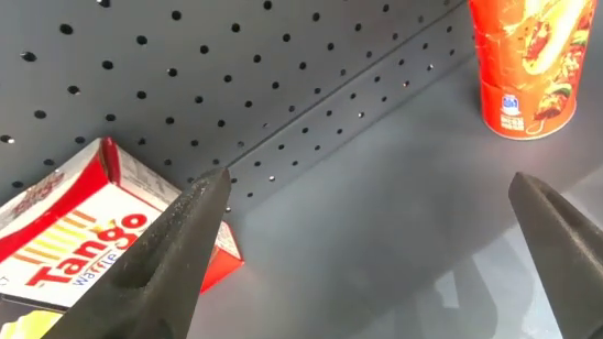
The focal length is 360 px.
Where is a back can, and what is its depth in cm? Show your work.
Pixel: (529, 66)
Endpoints: (479, 69), (581, 69)
Size in the image = 581 - 479 = 102 px
True size ≈ 6.6 cm
Distance from the camera = focal length · true size / size in the image = 360 · 6.6 / 102 = 23.3 cm
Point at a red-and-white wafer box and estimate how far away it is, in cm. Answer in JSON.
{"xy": [78, 238], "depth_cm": 21.1}
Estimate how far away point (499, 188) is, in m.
0.264
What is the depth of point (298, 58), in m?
0.260
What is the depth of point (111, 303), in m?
0.072
